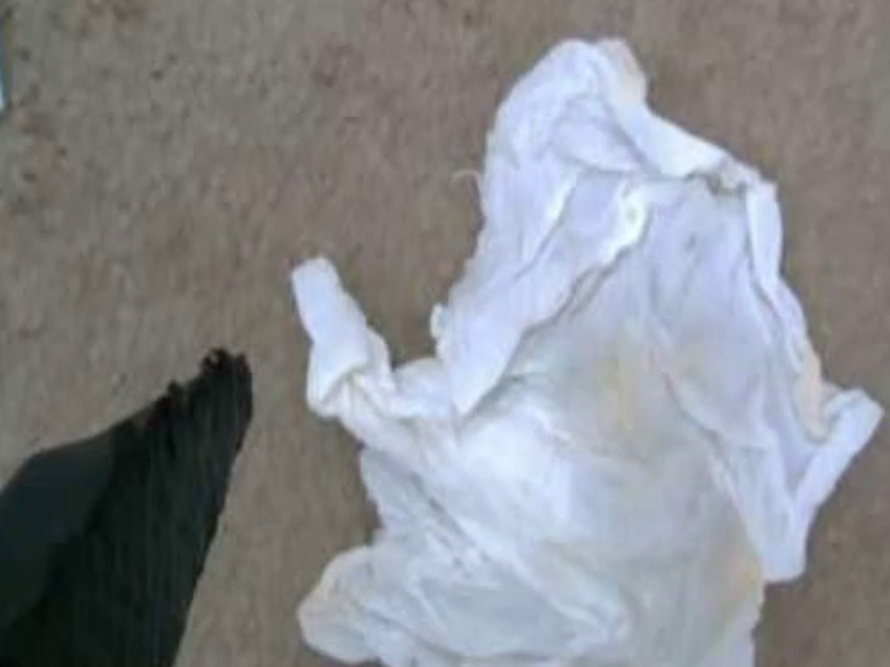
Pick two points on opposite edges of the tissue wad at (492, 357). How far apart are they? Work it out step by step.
Physical span ≈ 11.8 cm
Endpoints: (295, 271), (825, 502)
Span in the image = sqrt((825 - 295)^2 + (502 - 271)^2) = 578 px
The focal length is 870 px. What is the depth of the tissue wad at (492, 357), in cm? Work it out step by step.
Distance = focal length * physical span / span in the image = 870 * 11.8 / 578 = 17.8 cm
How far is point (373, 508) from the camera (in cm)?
18.6
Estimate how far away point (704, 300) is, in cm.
18.3
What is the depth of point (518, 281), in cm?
17.9
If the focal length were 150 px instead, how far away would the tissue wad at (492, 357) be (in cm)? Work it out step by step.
Distance = focal length * physical span / span in the image = 150 * 11.8 / 578 = 3.1 cm
